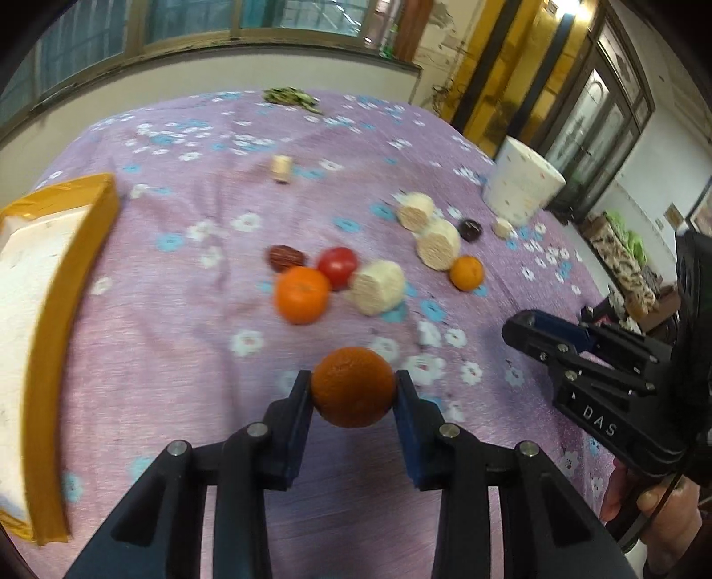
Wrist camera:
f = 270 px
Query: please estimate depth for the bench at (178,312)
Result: 155mm
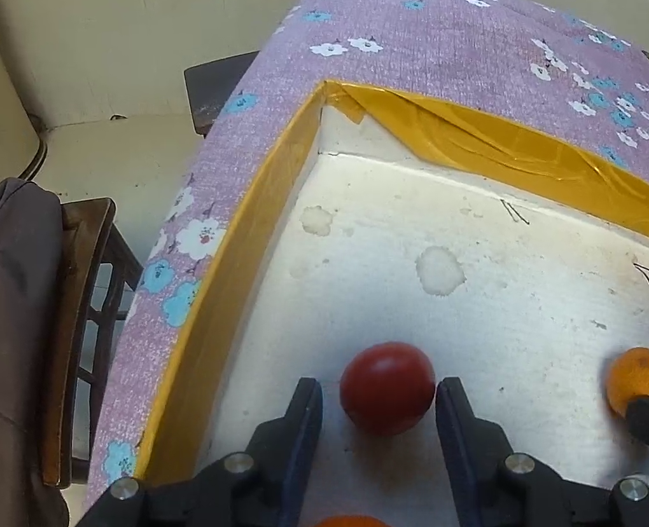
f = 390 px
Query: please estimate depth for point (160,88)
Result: 1314mm
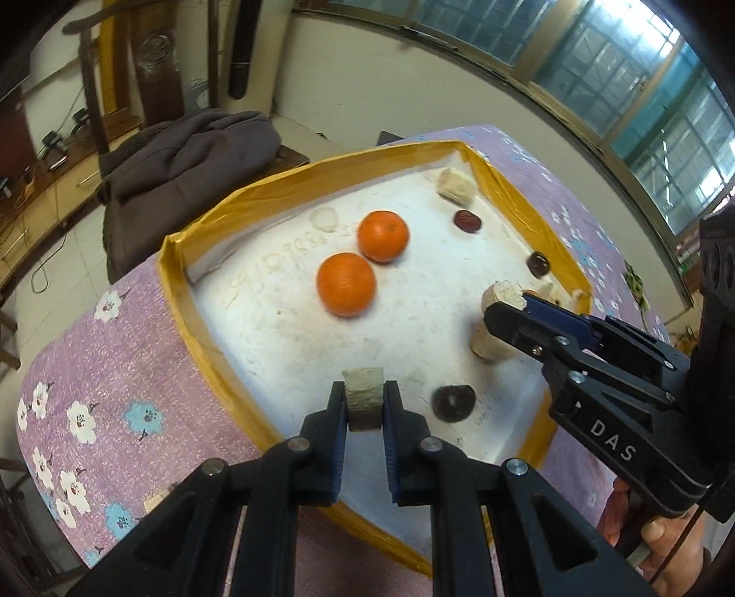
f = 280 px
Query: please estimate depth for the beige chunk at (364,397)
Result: 107mm
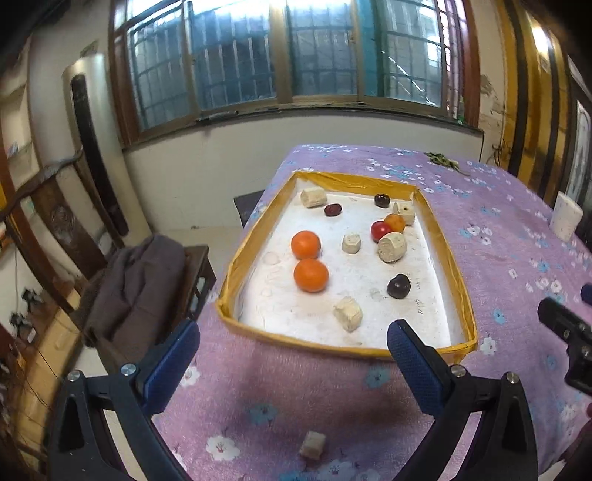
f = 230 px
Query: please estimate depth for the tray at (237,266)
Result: 219mm
